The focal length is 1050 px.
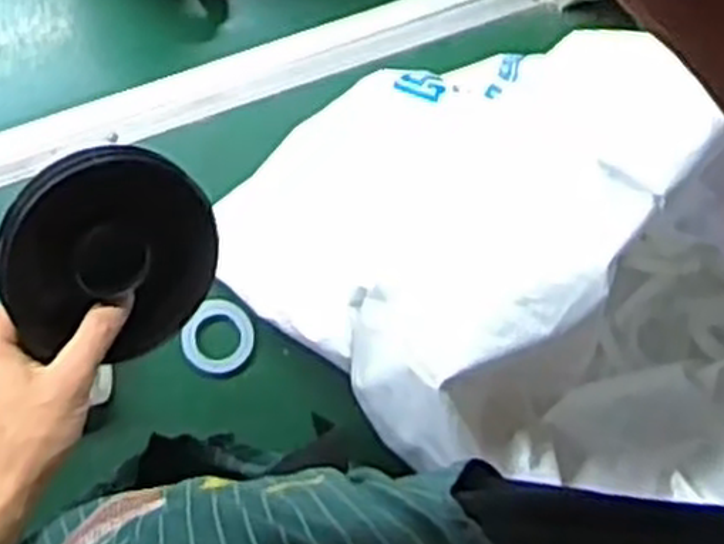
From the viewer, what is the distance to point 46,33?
0.807m

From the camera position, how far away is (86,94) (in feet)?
2.691

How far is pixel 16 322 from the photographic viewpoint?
54.3cm

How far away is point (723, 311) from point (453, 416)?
0.355 metres

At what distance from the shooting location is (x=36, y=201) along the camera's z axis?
53.0 cm

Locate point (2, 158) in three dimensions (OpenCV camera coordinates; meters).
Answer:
(-0.280, -0.088, 0.788)

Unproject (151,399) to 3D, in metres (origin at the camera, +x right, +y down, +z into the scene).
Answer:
(-0.165, 0.100, 0.811)

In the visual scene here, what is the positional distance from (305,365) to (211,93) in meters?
0.229

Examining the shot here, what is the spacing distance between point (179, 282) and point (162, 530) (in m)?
0.201

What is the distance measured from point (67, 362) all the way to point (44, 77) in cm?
33.9

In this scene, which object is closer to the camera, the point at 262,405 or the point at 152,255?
the point at 152,255

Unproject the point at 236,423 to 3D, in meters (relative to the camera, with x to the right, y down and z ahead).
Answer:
(-0.099, 0.119, 0.821)

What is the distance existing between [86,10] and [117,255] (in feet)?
1.052

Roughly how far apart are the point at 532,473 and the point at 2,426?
32.6 cm

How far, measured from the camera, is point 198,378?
32.21 inches

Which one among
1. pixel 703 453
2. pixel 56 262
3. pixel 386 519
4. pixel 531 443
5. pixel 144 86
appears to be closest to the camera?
pixel 386 519

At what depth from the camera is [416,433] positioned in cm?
67.5

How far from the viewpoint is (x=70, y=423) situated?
21.46 inches

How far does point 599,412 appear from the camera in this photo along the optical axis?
0.810 meters

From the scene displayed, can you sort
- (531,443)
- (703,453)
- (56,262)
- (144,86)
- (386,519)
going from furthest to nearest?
1. (144,86)
2. (703,453)
3. (531,443)
4. (56,262)
5. (386,519)

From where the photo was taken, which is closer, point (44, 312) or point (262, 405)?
point (44, 312)

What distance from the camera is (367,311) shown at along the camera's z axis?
703mm

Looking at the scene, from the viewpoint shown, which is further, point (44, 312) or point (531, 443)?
point (531, 443)
